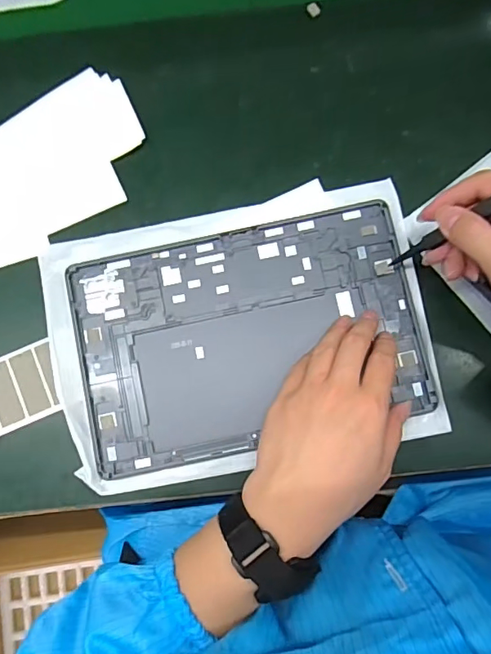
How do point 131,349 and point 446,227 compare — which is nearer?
point 446,227

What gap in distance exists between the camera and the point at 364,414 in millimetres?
298

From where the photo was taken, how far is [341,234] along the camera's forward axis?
1.270 ft

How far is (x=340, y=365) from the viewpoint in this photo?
1.051 ft

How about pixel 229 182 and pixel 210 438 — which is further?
pixel 229 182

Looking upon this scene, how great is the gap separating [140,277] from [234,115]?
15.6cm

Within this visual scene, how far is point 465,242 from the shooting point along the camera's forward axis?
0.319m

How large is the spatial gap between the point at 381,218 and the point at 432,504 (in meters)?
0.276

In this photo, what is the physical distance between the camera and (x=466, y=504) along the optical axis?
0.458 meters

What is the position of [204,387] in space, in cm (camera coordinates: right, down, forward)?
(-3.1, 4.7, 37.0)

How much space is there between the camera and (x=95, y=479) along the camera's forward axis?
0.353 m

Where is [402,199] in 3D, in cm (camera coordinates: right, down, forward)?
(12.4, -10.0, 39.3)

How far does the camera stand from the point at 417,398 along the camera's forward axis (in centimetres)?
35.9

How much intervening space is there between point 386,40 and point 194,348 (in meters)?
0.307

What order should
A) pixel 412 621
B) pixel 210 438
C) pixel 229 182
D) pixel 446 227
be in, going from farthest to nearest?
1. pixel 229 182
2. pixel 210 438
3. pixel 446 227
4. pixel 412 621

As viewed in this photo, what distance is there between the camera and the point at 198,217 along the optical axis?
1.298 feet

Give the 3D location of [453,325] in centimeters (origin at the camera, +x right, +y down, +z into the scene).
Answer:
(15.8, -0.1, 37.2)

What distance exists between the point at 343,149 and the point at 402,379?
19.3cm

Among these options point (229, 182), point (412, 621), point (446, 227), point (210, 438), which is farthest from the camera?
point (229, 182)

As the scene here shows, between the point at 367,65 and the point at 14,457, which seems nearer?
the point at 14,457

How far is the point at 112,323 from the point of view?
14.92 inches

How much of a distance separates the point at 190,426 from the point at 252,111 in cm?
26.2

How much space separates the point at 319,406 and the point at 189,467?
116 mm
